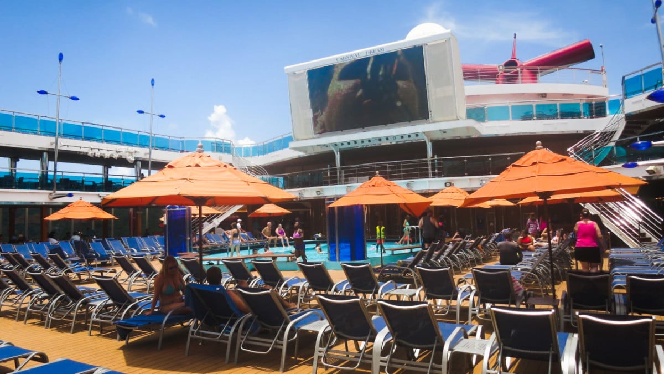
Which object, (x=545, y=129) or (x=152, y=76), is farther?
(x=152, y=76)

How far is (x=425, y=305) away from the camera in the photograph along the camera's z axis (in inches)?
145

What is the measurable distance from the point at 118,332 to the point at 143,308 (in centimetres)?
47

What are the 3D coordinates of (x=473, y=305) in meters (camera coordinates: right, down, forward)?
(2.23, 1.85, 6.91)

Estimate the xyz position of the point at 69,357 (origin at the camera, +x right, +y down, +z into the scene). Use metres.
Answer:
(-3.03, 1.96, 5.07)

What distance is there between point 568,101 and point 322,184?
1419 centimetres

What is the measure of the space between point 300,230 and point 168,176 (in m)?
8.75

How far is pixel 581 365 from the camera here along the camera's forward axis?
10.9ft

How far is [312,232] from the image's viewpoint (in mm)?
31172

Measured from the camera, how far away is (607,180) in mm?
4965

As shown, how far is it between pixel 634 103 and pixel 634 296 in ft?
44.9

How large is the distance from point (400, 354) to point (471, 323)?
1304 millimetres

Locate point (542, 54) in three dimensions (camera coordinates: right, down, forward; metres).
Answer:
(16.91, -10.67, 35.28)

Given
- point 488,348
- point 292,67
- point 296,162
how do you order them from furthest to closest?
1. point 296,162
2. point 292,67
3. point 488,348

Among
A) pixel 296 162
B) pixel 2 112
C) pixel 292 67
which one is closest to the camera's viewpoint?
pixel 2 112

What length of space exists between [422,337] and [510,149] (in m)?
25.0

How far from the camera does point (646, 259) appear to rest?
8.64 m

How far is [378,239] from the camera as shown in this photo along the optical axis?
1864cm

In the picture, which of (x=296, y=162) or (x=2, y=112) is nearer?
(x=2, y=112)

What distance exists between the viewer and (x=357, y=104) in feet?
86.2

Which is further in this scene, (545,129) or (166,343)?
(545,129)

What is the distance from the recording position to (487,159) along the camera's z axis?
21.0m

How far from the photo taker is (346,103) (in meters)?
26.5
